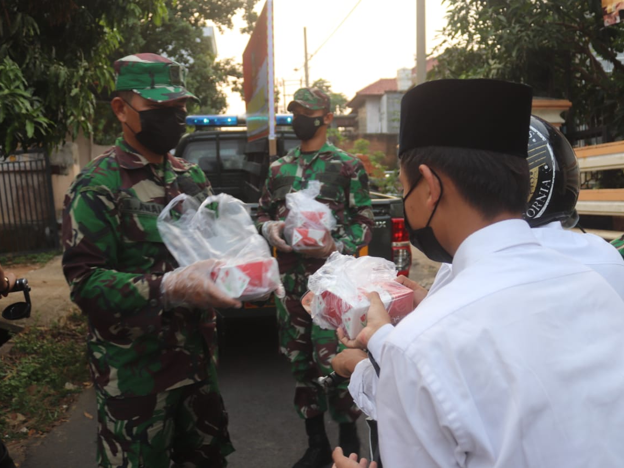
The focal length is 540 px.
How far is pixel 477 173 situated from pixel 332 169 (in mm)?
2426

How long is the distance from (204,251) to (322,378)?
646mm

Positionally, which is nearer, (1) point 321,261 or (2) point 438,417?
(2) point 438,417

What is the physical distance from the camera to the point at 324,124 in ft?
12.0

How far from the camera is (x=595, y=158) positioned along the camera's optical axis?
7.11 meters

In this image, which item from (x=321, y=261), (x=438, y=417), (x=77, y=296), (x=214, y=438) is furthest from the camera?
(x=321, y=261)

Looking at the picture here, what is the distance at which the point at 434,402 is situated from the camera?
2.98 feet

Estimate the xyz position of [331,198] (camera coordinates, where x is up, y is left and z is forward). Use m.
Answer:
(0.23, -0.13, 3.47)

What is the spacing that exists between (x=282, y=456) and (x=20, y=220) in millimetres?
9205

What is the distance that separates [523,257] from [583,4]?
895 centimetres

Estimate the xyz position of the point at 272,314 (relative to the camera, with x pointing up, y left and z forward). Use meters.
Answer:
(-0.67, 0.33, 4.57)

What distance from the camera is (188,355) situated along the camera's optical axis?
2.28 m

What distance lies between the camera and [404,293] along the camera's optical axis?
1.67 meters

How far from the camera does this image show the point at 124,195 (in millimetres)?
2128

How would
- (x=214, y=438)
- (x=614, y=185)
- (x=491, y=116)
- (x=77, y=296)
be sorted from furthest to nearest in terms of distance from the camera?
(x=614, y=185) → (x=214, y=438) → (x=77, y=296) → (x=491, y=116)

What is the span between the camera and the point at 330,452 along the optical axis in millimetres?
3340

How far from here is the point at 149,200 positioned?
7.28 feet

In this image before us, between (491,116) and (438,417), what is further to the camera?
(491,116)

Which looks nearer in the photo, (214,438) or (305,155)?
(214,438)

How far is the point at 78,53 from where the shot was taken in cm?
546

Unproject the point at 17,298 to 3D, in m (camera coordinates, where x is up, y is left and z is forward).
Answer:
(-0.75, 3.42, 6.42)

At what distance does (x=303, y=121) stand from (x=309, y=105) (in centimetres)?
11

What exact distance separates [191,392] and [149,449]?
0.28 meters
